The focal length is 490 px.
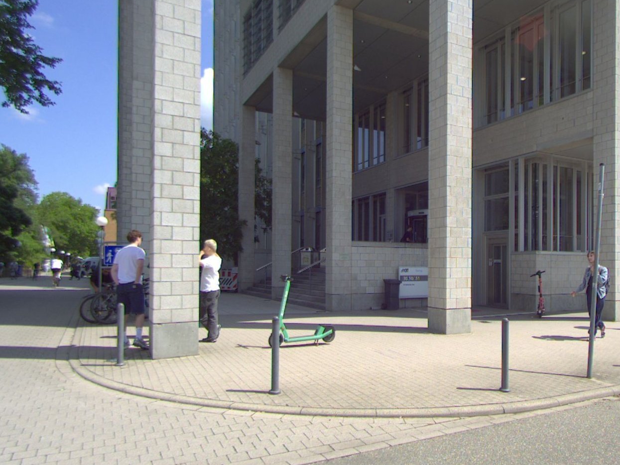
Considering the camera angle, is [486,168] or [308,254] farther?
[308,254]

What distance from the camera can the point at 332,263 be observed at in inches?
582

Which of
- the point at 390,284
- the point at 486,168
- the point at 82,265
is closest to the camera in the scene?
the point at 390,284

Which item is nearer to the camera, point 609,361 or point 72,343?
point 609,361

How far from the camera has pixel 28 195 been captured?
7878cm

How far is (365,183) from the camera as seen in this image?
78.9ft

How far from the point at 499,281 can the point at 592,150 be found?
556cm

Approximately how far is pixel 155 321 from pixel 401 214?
1591cm

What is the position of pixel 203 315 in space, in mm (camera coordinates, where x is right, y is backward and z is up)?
(-1847, -8927, -1420)

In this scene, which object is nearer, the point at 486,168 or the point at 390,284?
the point at 390,284

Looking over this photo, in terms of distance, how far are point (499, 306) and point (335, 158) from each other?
6.89 m

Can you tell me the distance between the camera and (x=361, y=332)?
9489mm

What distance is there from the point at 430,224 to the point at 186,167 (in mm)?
4933

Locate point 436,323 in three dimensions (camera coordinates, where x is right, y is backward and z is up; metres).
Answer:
(2.59, -9.75, -1.79)

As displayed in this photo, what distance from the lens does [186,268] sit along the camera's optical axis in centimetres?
774

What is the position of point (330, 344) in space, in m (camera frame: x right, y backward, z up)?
(0.37, -8.47, -1.87)

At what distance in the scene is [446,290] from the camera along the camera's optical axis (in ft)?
31.4

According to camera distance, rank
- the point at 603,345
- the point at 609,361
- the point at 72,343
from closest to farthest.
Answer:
the point at 609,361 → the point at 603,345 → the point at 72,343

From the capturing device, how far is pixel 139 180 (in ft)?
42.3

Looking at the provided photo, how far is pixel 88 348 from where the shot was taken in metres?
8.49

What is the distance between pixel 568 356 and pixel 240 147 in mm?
20197

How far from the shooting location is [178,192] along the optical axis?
778 cm

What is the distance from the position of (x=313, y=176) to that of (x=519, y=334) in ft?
79.3
